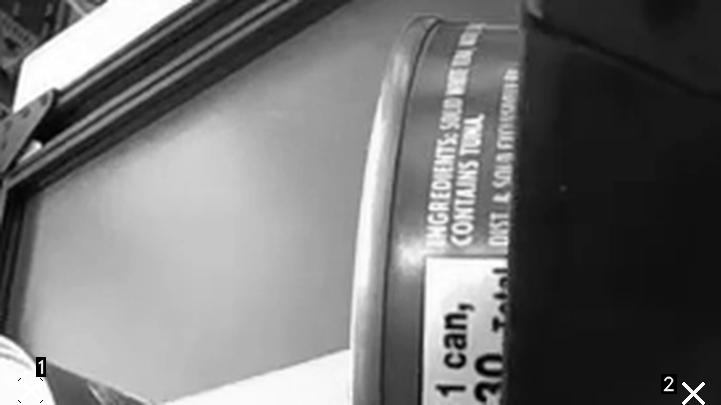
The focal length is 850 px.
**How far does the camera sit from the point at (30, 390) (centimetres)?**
Approximately 14.6 centimeters

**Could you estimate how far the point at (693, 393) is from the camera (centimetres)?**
Approximately 5.9 centimeters

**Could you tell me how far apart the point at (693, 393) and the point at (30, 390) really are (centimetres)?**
Approximately 11.9 centimeters

